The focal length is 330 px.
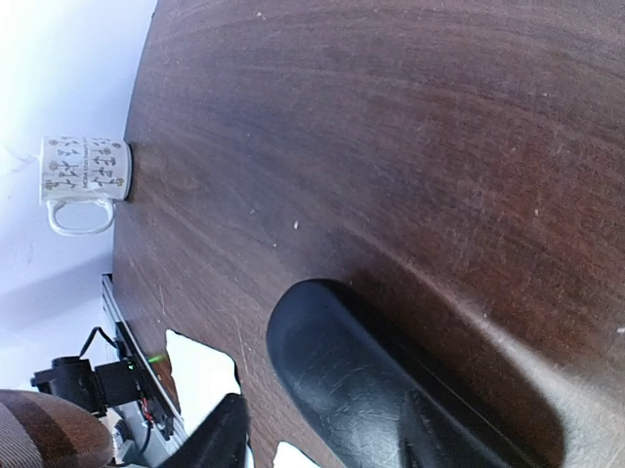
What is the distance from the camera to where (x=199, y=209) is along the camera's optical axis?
251 mm

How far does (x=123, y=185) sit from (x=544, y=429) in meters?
0.45

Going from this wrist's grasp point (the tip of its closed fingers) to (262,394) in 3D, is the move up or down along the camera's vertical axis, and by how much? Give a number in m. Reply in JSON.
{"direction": "down", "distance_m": 0.060}

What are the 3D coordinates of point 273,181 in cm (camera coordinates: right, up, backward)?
(-2.5, 2.9, -19.1)

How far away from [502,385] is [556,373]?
2.3cm

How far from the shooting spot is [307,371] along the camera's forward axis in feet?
0.44

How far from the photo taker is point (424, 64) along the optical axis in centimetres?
12.6

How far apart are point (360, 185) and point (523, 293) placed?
86 mm

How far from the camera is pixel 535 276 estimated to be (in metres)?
0.10

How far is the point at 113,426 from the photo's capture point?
53.4 cm

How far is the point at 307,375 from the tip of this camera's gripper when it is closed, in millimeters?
43

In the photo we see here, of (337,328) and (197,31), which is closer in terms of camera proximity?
(337,328)

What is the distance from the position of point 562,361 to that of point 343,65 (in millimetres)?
166

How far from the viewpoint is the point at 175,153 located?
0.919 feet

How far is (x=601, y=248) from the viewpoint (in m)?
0.09

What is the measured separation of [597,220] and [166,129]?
1.108ft

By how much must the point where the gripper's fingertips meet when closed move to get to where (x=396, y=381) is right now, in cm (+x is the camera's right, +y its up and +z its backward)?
(2.7, 0.1, -1.6)

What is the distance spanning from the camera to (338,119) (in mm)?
158

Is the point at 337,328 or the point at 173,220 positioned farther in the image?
the point at 173,220

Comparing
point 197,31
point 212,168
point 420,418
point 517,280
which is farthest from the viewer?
point 197,31

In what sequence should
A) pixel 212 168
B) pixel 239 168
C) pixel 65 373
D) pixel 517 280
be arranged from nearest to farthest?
pixel 517 280, pixel 239 168, pixel 212 168, pixel 65 373

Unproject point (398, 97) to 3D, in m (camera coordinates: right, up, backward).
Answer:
(0.036, 0.059, -0.135)

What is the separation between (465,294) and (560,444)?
8.0cm

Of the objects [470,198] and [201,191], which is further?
[201,191]

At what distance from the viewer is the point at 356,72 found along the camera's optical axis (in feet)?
0.49

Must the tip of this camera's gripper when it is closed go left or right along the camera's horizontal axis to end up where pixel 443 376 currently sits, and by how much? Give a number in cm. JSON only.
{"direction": "right", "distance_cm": 4.8}

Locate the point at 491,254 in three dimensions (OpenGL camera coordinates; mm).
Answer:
(66, -9, -114)
